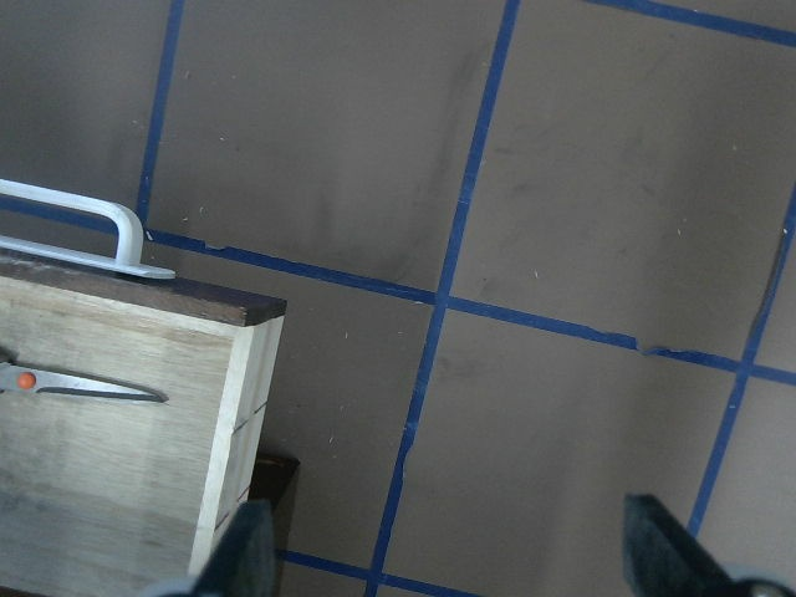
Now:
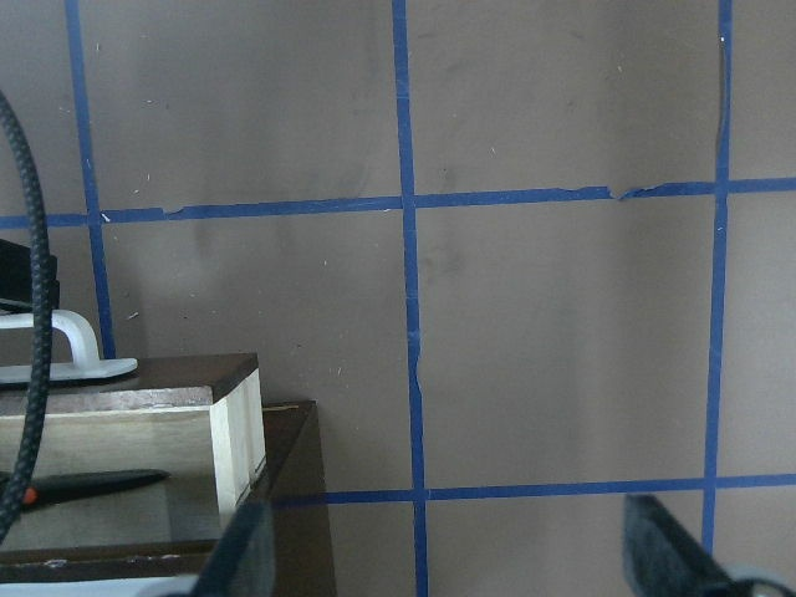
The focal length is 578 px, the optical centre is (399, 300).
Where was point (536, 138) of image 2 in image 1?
[580, 275]
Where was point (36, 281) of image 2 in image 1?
moved
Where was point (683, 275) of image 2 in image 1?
[685, 441]
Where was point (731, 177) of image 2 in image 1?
[757, 361]
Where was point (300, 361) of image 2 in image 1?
[296, 420]
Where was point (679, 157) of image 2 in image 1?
[712, 329]
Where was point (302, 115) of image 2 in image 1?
[363, 191]
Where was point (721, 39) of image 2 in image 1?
[784, 231]
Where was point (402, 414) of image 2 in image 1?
[380, 497]
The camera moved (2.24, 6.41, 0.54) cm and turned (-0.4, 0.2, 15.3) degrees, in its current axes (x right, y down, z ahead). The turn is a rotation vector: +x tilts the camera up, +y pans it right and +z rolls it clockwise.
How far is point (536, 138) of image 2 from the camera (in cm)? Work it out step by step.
In image 1: (580, 275)
Lens distortion: small
Without the rotation = (580, 275) rotated by (0.4, -0.2, -15.3) degrees = (564, 224)
Shift in y = 224 - 138 = 86 px
Pixels from centre = 224 - 300 = -76 px
Depth = (focal length * move down - pixels from centre * move ahead) / shift = (578 * 6.41 - (-76) * 0.54) / 86 = (3704.98 - (-41.04)) / 86 = 3746.02 / 86 = 43.6 cm
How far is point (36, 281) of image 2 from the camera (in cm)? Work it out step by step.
In image 1: it moved, so can't triangulate
Depth: about 25.8 cm
